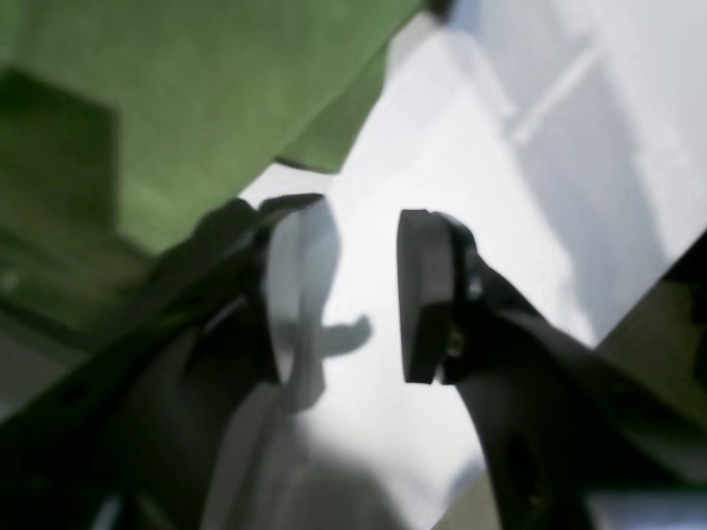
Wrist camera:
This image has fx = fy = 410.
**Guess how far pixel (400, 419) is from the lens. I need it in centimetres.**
About 17.3 centimetres from the camera.

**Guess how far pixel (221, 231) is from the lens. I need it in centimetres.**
About 13.8 centimetres from the camera.

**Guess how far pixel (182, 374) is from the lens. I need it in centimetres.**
About 6.9 centimetres from the camera.

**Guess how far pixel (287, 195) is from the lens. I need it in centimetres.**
About 14.9 centimetres from the camera.

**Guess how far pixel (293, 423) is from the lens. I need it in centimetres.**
About 15.2 centimetres from the camera.

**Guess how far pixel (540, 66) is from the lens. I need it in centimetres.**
About 20.6 centimetres from the camera.

